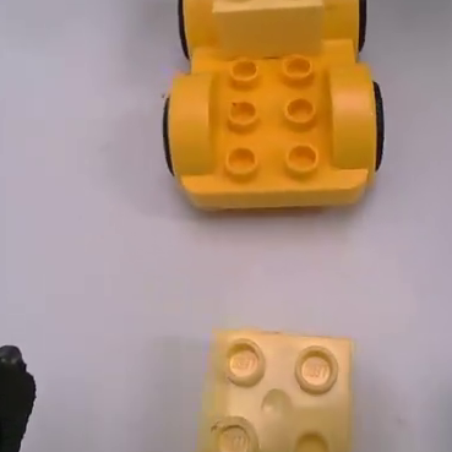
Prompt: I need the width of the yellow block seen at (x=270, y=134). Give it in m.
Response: 0.054 m.

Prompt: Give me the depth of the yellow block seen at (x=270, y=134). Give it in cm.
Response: 13.6 cm.

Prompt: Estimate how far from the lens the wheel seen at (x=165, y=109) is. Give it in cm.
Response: 13.6 cm.

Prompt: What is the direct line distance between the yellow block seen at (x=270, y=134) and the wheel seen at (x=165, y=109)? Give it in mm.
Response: 30 mm.

